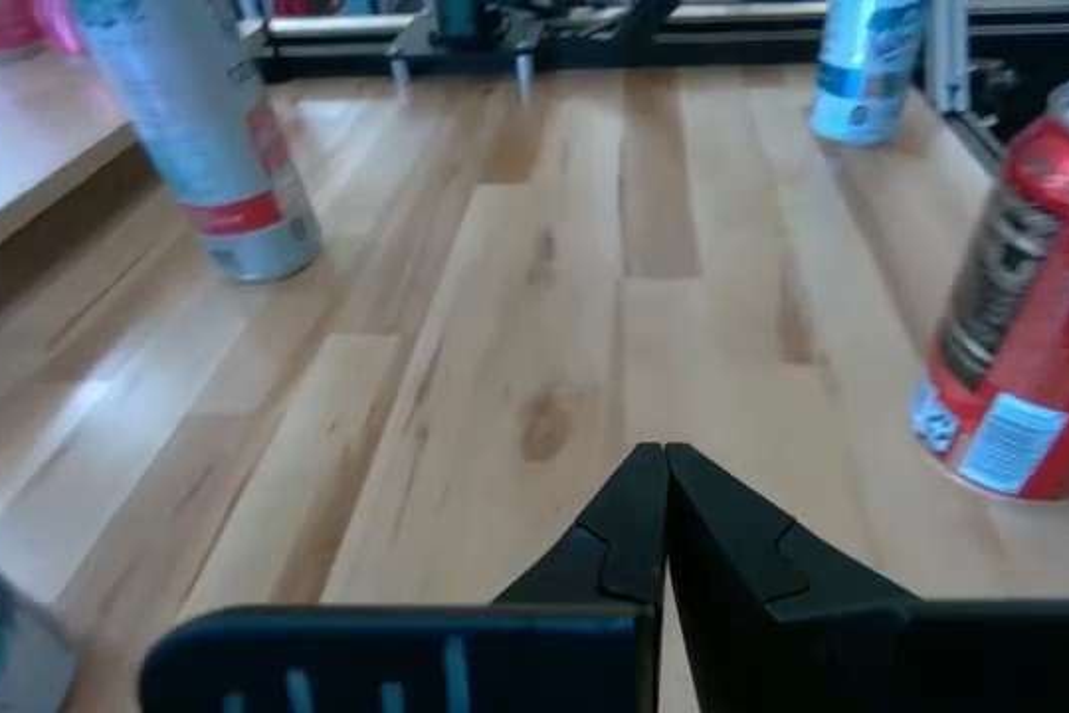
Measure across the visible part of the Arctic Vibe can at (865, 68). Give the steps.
Actual span ≈ 5.4 cm
Opposite edges: (821, 61), (908, 76)
Span in pixels = √((908 - 821)² + (76 - 61)²) = 88 px
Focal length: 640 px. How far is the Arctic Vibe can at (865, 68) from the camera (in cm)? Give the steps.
Depth = focal length × actual span / span in pixels = 640 × 5.4 / 88 = 39.3 cm
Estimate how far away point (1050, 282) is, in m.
0.17
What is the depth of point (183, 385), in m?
0.28
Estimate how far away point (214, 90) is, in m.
0.27
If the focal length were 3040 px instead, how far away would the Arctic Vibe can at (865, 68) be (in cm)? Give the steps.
Depth = focal length × actual span / span in pixels = 3040 × 5.4 / 88 = 186.5 cm
